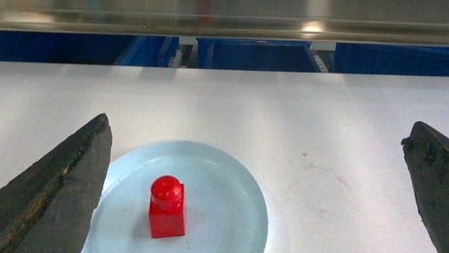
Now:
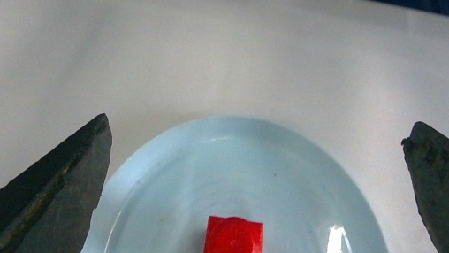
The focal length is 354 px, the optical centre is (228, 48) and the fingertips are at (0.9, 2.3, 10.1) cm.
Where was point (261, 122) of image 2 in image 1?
[183, 143]
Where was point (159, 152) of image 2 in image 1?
[118, 172]
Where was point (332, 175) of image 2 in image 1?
[229, 165]
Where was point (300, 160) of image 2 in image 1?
[210, 162]
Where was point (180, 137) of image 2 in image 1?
[131, 160]
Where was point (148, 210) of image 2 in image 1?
[115, 206]
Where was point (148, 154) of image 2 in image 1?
[111, 174]
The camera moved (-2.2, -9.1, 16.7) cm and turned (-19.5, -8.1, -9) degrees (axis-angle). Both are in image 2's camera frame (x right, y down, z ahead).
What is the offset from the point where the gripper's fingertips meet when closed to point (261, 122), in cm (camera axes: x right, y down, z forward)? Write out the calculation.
Same point in image 1: (183, 143)
Lens distortion: small
Corrected for the turn = (183, 143) rotated by (19.5, 8.1, 9) degrees = (230, 16)
Disparity in y = 16 − 122 = -106 px
Pixels from centre = 16 − 48 = -32 px
Depth = (focal length × move down − pixels from centre × move ahead) / disparity = (354 × (-9.1) − (-32) × 16.7) / (-106) = (-3221.4 − (-534.4)) / (-106) = -2687 / (-106) = 25.3 cm
Right of the camera = (x − centre x) × depth / focal length = (261 − 228) × 25.3 / 354 = 2.4 cm
Down from the camera = (y − centre y) × depth / focal length = (122 − 48) × 25.3 / 354 = 5.3 cm
Offset = (right, down, depth) − fingertips = (2.4, 5.3, 25.3) − (0.9, 2.3, 10.1) = (1.5, 3.0, 15.2) cm
Would the fingertips close on that exact spot? no
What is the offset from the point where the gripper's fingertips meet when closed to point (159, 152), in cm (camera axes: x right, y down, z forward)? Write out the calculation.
Same point in image 1: (118, 172)
Lens distortion: small
Corrected for the turn = (118, 172) rotated by (19.5, 8.1, 9) degrees = (168, 32)
Disparity in y = 32 − 152 = -120 px
Pixels from centre = 32 − 48 = -16 px
Depth = (focal length × move down − pixels from centre × move ahead) / disparity = (354 × (-9.1) − (-16) × 16.7) / (-120) = (-3221.4 − (-267.2)) / (-120) = -2954.2 / (-120) = 24.6 cm
Right of the camera = (x − centre x) × depth / focal length = (159 − 228) × 24.6 / 354 = -4.8 cm
Down from the camera = (y − centre y) × depth / focal length = (152 − 48) × 24.6 / 354 = 7.2 cm
Offset = (right, down, depth) − fingertips = (-4.8, 7.2, 24.6) − (0.9, 2.3, 10.1) = (-5.7, 4.9, 14.5) cm
Would the fingertips close on that exact spot? no
